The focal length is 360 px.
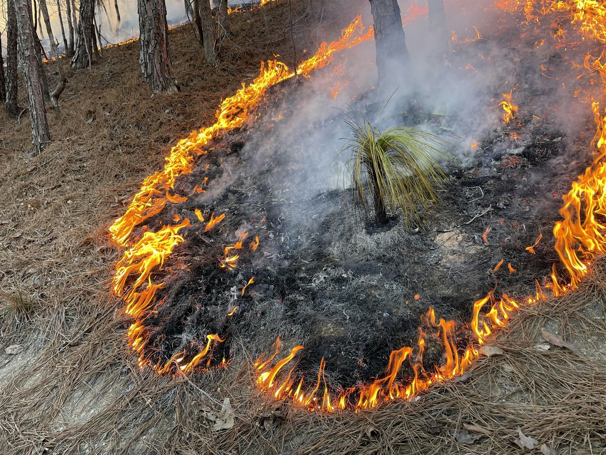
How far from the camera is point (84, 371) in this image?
2.62 metres

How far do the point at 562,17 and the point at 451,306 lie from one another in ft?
16.8

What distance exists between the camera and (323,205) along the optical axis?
3.82 meters

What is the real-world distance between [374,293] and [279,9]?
12.4 metres

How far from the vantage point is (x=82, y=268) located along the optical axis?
3455 millimetres

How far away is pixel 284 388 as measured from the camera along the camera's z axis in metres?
2.25

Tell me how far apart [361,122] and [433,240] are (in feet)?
7.40

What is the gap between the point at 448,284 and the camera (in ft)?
8.71

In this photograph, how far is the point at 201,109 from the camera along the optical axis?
614 cm

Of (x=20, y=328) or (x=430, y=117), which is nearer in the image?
(x=20, y=328)

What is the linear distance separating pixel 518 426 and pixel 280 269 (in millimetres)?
2005

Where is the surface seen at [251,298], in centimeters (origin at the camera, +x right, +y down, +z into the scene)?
(-42, 58, 293)

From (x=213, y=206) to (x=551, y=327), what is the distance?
3347 mm

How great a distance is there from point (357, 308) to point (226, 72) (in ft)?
23.2

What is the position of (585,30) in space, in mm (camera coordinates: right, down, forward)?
(3649, -2545, 4621)

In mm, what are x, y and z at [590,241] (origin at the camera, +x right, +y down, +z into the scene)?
(2016, 97, 2504)

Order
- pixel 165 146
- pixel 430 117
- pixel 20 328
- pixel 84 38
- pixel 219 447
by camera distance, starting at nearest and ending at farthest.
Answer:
1. pixel 219 447
2. pixel 20 328
3. pixel 430 117
4. pixel 165 146
5. pixel 84 38

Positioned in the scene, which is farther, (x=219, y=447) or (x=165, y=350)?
(x=165, y=350)

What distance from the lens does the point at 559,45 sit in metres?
4.59

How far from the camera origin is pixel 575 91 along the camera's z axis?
155 inches

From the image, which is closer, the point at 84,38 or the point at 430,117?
the point at 430,117

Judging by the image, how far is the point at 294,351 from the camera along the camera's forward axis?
96.2 inches

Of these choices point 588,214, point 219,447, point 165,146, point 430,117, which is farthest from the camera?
point 165,146
